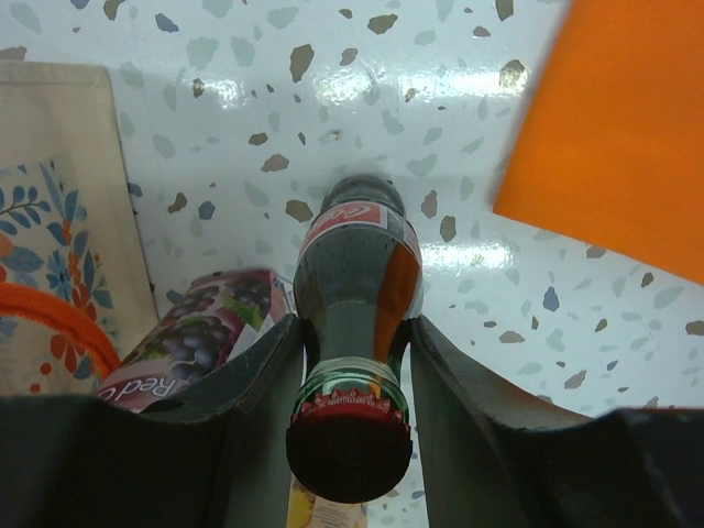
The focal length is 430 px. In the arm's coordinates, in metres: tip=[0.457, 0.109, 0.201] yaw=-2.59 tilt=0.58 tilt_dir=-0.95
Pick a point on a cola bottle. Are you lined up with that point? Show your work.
Cola bottle: pixel (354, 275)
Spot straight below the gripper: (356, 322)
Error right in the picture ≈ -0.001 m
Error up in the picture ≈ 0.014 m
Picture right, in the arm's axes = (cos(yaw), sin(yaw)) = (cos(-2.59), sin(-2.59)) = (-0.852, -0.524)
Picture up, in the arm's axes = (-sin(yaw), cos(yaw)) = (0.524, -0.852)
Move = error right × picture right + error up × picture up = -0.001 × (-0.852, -0.524) + 0.014 × (0.524, -0.852) = (0.008, -0.011) m
Target = tip + move = (0.457, 0.109) + (0.008, -0.011) = (0.465, 0.098) m
Distance to move = √(0.008² + (-0.011)²) = 0.014 m
Lined up (within 0.02 m)? 0.014 < 0.02, so yes
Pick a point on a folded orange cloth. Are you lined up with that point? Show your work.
Folded orange cloth: pixel (616, 132)
Spot straight below the gripper: (356, 322)
Error right in the picture ≈ 0.158 m
Error up in the picture ≈ 0.066 m
Picture right, in the arm's axes = (cos(yaw), sin(yaw)) = (cos(-2.59), sin(-2.59)) = (-0.852, -0.524)
Picture up, in the arm's axes = (-sin(yaw), cos(yaw)) = (0.524, -0.852)
Move = error right × picture right + error up × picture up = 0.158 × (-0.852, -0.524) + 0.066 × (0.524, -0.852) = (-0.100, -0.139) m
Target = tip + move = (0.457, 0.109) + (-0.100, -0.139) = (0.357, -0.030) m
Distance to move = √((-0.100)² + (-0.139)²) = 0.171 m
Lined up (within 0.02 m)? 0.171 ≥ 0.02, so no
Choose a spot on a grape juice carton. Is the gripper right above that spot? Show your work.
Grape juice carton: pixel (193, 341)
Spot straight below the gripper: (356, 322)
Error right in the picture ≈ -0.097 m
Error up in the picture ≈ -0.048 m
Picture right, in the arm's axes = (cos(yaw), sin(yaw)) = (cos(-2.59), sin(-2.59)) = (-0.852, -0.524)
Picture up, in the arm's axes = (-sin(yaw), cos(yaw)) = (0.524, -0.852)
Move = error right × picture right + error up × picture up = -0.097 × (-0.852, -0.524) + (-0.048) × (0.524, -0.852) = (0.057, 0.092) m
Target = tip + move = (0.457, 0.109) + (0.057, 0.092) = (0.514, 0.201) m
Distance to move = √(0.057² + 0.092²) = 0.108 m
Lined up (within 0.02 m)? 0.108 ≥ 0.02, so no
